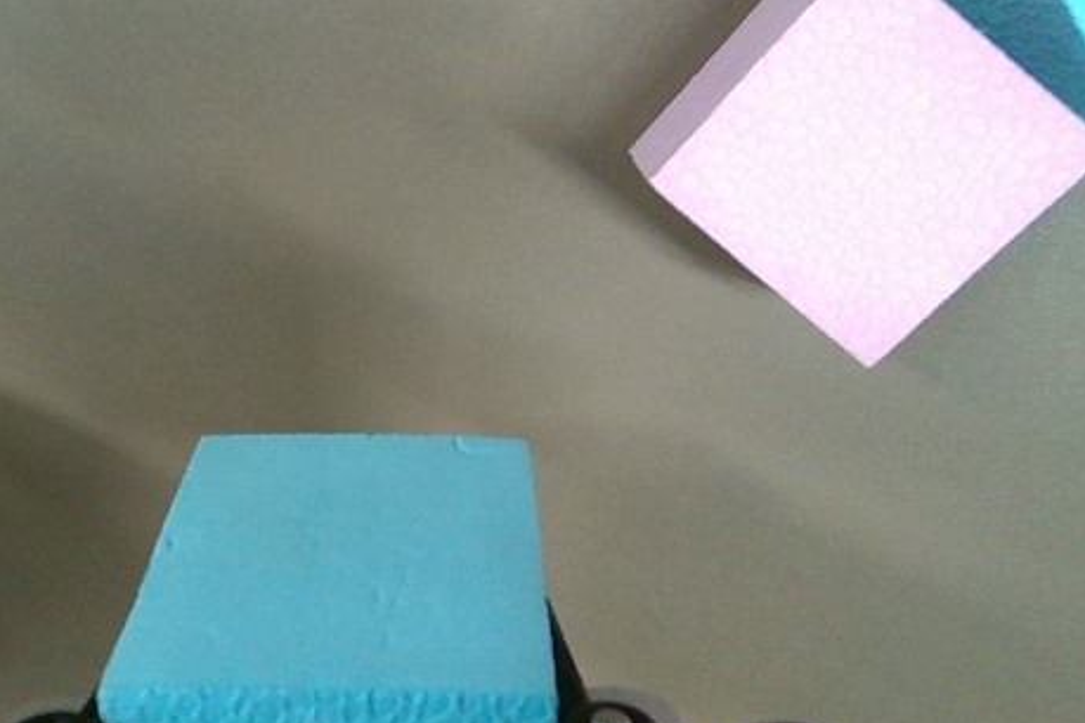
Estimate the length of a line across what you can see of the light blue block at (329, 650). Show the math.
Real span ≈ 5.7 cm
Opposite edges: (114, 650), (551, 650)
Apparent span = 551 - 114 = 437 px
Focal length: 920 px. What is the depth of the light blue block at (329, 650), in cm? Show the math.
Distance from the camera = focal length × real span / apparent span = 920 × 5.7 / 437 = 12.0 cm
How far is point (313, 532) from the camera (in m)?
0.14
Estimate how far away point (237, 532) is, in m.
0.14
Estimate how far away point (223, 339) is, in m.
0.28
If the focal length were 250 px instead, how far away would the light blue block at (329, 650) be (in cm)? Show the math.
Distance from the camera = focal length × real span / apparent span = 250 × 5.7 / 437 = 3.3 cm
